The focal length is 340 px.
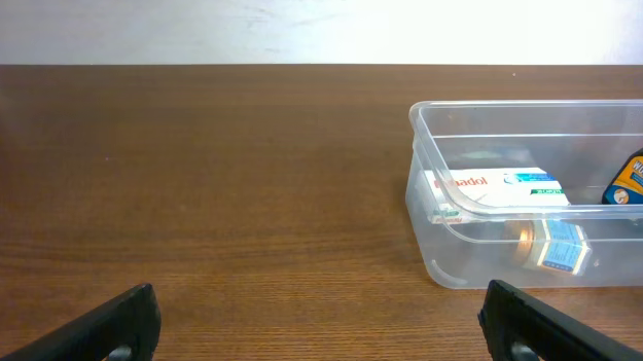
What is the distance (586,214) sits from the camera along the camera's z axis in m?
0.200

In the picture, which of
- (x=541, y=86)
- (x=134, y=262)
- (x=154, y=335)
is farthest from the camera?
(x=541, y=86)

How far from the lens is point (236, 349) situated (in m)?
0.224

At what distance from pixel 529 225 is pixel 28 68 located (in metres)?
0.743

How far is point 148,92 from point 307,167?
0.297 m

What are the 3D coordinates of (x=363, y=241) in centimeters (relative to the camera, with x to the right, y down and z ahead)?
(3.7, 5.4, 29.6)

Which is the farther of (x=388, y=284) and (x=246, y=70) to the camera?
(x=246, y=70)

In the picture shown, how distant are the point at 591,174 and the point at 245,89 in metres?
0.446

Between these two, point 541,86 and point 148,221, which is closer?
point 148,221

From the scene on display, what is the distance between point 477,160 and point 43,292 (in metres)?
0.382

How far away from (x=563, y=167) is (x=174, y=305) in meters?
0.373

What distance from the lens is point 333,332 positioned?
9.20 inches

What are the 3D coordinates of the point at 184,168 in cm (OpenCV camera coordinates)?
(-15.0, -1.4, 36.7)

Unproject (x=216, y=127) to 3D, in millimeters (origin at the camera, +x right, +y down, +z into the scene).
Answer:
(-134, -69, 429)

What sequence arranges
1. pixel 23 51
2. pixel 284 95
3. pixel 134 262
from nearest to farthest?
1. pixel 134 262
2. pixel 284 95
3. pixel 23 51

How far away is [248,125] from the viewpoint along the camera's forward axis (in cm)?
43.3

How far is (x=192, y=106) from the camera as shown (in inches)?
18.47

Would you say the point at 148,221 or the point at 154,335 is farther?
the point at 148,221

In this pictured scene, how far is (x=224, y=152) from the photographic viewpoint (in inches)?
15.35

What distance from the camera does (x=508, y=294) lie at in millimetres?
83

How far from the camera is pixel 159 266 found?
272mm

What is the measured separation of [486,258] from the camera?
0.757ft

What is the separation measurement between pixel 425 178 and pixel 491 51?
18.84 inches
